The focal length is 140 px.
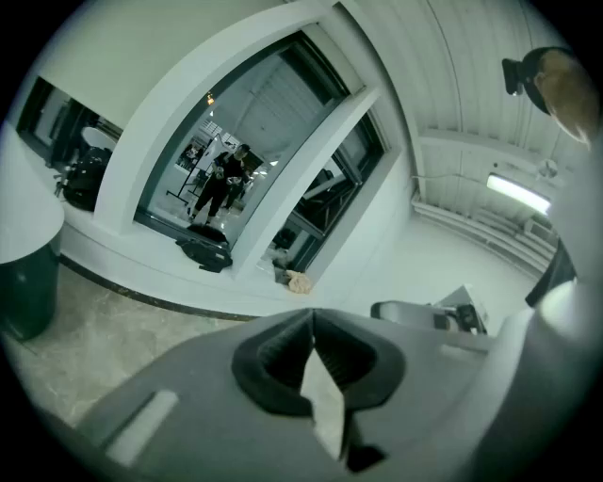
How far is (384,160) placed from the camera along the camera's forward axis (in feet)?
4.83

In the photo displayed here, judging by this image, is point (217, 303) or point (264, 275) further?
point (264, 275)

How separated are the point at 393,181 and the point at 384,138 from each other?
1.723 feet

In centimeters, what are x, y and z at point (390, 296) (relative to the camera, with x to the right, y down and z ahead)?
(141.3, 97.5, 210.3)

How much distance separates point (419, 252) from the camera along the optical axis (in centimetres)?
205.4

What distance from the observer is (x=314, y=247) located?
1.65m

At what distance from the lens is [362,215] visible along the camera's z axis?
1416 millimetres

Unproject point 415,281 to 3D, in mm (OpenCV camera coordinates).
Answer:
(1769, 697, 1945)

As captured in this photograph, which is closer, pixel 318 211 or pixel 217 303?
pixel 217 303

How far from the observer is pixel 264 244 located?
917 mm

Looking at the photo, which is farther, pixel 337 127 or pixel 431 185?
pixel 431 185

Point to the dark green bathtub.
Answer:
[27, 283]

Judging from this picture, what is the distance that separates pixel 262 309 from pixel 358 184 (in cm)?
165.3

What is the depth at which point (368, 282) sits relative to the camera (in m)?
2.35

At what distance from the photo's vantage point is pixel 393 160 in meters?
1.40

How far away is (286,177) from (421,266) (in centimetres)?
244.6

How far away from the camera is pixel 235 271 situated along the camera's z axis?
3.026ft

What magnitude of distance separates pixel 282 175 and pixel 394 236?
2102mm
